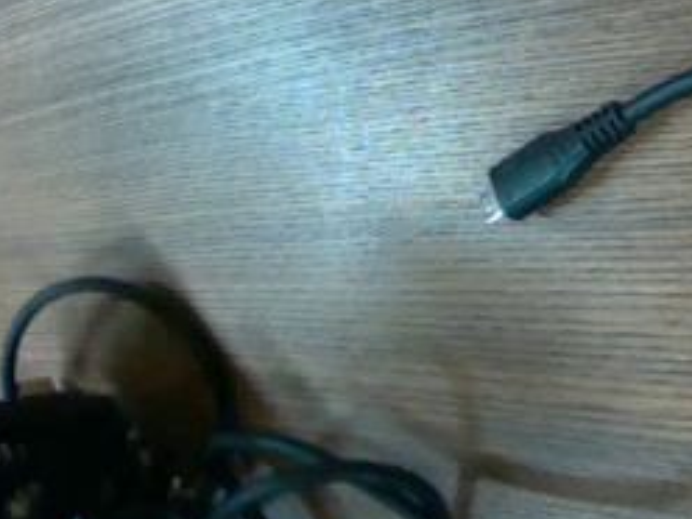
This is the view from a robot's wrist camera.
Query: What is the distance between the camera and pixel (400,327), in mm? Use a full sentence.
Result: The range from the camera to pixel (400,327) is 265mm.
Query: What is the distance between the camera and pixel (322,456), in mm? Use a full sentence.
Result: The range from the camera to pixel (322,456) is 287mm.
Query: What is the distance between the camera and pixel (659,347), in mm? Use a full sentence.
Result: The range from the camera to pixel (659,347) is 222mm.
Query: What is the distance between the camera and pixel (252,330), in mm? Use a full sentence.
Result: The range from the camera to pixel (252,330) is 299mm.
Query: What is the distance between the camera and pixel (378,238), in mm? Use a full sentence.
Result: The range from the camera to pixel (378,238) is 265mm.
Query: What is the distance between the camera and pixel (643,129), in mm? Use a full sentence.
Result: The range from the camera to pixel (643,129) is 216mm.
